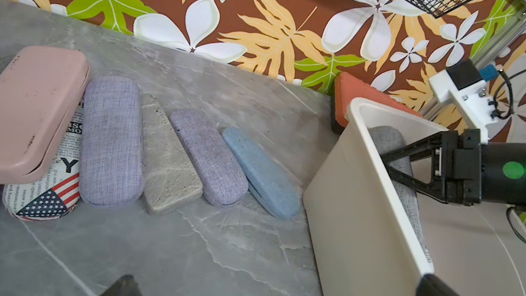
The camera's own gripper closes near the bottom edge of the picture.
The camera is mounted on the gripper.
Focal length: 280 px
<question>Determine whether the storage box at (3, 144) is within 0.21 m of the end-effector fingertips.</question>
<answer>no</answer>
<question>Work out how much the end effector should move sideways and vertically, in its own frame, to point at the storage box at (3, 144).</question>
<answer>left: 0.240 m; down: 0.033 m</answer>
